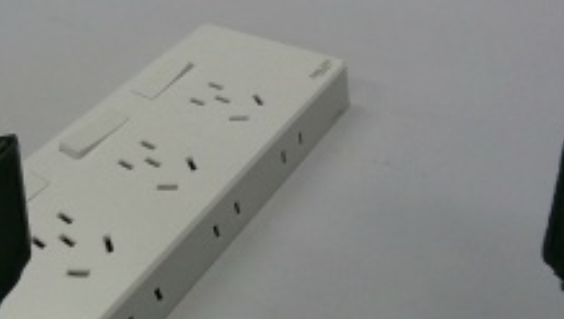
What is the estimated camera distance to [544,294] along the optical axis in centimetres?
18.9

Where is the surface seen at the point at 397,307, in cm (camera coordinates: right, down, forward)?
(3.7, 4.8, 18.9)

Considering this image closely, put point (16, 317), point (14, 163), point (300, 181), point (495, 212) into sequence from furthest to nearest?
point (300, 181) → point (495, 212) → point (16, 317) → point (14, 163)

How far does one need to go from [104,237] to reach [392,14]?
0.691 feet

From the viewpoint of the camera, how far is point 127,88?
252 mm

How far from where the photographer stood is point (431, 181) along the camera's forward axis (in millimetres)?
227

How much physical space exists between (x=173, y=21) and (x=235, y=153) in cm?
15.9

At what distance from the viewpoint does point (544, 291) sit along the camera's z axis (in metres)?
0.189

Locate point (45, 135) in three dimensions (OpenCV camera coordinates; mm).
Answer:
(-119, -12, 272)

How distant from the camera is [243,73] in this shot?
0.252 metres

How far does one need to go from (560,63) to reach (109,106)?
211 mm

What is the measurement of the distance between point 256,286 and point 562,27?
21.1cm

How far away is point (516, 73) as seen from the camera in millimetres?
270

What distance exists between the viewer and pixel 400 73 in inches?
11.00

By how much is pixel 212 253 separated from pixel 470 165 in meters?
0.108

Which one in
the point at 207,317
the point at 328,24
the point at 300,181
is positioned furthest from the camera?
the point at 328,24

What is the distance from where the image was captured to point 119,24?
0.346 m

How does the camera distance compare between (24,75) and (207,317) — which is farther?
(24,75)

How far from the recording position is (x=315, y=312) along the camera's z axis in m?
0.191

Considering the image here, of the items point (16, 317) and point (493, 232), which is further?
point (493, 232)

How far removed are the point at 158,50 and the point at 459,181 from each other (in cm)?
18.4

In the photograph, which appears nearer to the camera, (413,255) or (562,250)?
(562,250)

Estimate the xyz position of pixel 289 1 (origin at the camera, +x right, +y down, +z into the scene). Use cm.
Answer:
(0.4, -9.9, 34.4)
